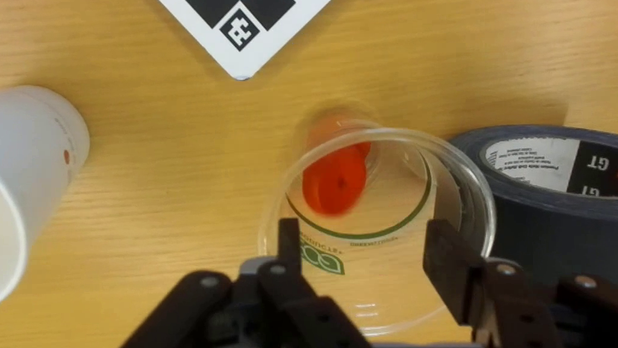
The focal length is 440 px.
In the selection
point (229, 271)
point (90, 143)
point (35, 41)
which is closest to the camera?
point (35, 41)

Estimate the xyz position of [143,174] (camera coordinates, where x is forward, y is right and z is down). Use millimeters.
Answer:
(272, -104, 0)

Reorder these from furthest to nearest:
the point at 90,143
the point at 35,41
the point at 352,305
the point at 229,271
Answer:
the point at 229,271 → the point at 90,143 → the point at 35,41 → the point at 352,305

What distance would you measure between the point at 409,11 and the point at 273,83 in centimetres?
8.4

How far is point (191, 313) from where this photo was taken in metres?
0.101

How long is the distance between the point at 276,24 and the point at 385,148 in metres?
0.099

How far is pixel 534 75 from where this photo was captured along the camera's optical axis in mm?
269

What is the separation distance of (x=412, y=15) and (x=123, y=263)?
0.242 m

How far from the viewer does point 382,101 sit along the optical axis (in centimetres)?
26.6

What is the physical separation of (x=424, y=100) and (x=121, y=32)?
0.177 meters

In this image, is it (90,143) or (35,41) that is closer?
(35,41)

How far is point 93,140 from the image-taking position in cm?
26.1

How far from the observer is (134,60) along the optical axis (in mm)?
245

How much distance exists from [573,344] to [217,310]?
0.092 meters

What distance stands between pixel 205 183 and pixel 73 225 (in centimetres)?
9.4

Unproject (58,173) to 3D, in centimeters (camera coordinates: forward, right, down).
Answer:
(20.8, -12.2, 0.0)

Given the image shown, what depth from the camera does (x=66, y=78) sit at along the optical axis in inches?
9.67

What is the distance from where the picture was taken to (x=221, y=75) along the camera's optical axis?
25.2 cm

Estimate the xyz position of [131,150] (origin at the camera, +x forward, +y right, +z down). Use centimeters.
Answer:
(26.6, -10.9, -1.4)

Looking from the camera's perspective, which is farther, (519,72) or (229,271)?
(229,271)

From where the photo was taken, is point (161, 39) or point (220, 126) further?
point (220, 126)

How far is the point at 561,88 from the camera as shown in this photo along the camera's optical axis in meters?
0.273

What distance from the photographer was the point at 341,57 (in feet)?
0.835
